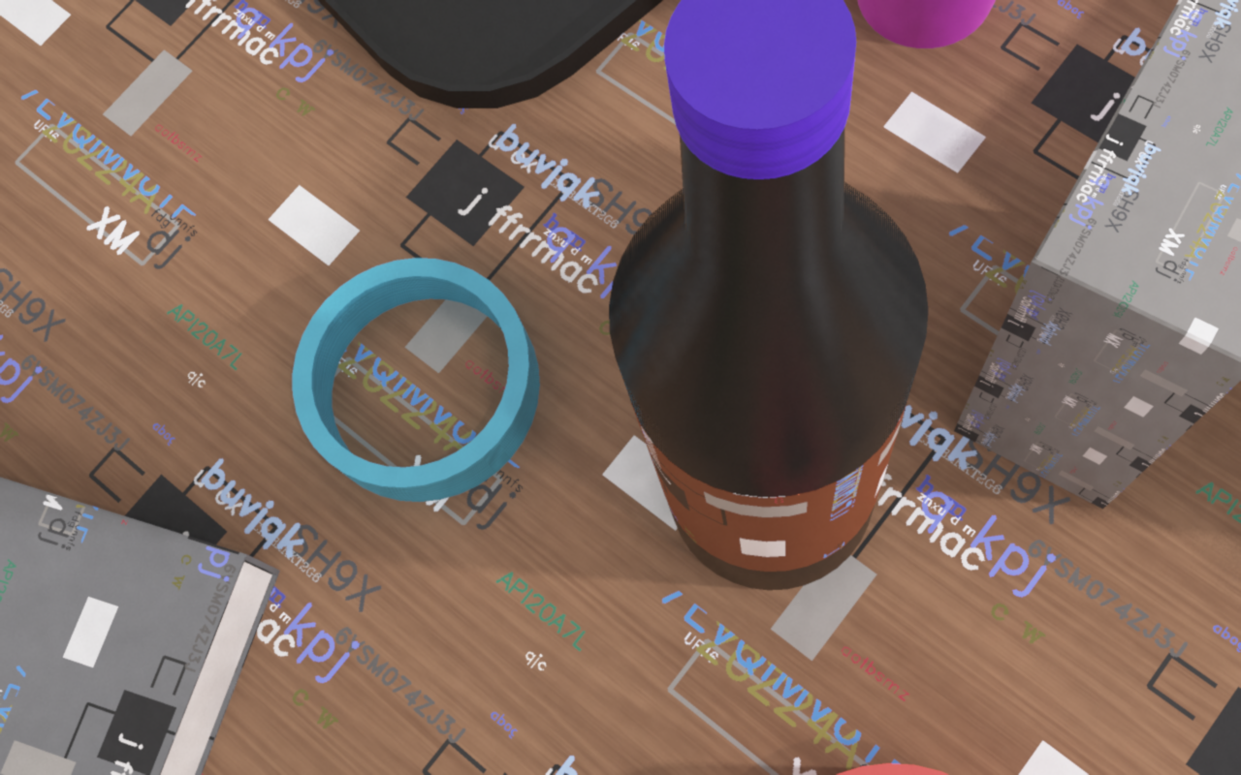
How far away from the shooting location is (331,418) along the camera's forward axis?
1.690ft

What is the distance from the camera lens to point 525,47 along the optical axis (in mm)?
558

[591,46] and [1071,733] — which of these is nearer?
[1071,733]

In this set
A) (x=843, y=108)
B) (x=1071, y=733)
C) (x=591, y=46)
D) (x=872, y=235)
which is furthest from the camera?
(x=591, y=46)

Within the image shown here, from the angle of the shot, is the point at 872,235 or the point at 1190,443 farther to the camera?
the point at 1190,443

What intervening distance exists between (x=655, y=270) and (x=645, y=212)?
0.250 metres

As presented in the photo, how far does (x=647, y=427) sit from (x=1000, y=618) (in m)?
0.198

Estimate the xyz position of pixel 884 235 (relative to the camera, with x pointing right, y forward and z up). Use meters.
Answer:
(0.058, 0.291, 0.033)

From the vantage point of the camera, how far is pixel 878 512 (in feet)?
1.589

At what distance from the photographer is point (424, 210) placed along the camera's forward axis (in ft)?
1.783

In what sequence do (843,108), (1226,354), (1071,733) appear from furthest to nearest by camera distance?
(1071,733), (1226,354), (843,108)

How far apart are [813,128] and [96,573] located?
1.191 ft

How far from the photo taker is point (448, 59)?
561 millimetres

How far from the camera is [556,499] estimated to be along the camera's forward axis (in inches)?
19.67

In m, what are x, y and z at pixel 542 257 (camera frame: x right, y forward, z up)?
(-0.031, 0.531, 0.052)

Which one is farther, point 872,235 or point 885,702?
point 885,702

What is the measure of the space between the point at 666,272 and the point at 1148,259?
13.6 centimetres

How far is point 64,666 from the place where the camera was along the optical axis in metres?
0.466

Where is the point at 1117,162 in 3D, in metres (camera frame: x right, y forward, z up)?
(0.129, 0.344, 0.059)

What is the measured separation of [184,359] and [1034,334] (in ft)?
1.098

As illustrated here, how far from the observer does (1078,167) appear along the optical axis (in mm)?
517

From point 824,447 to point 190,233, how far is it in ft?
1.139

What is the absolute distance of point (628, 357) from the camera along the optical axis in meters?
0.309
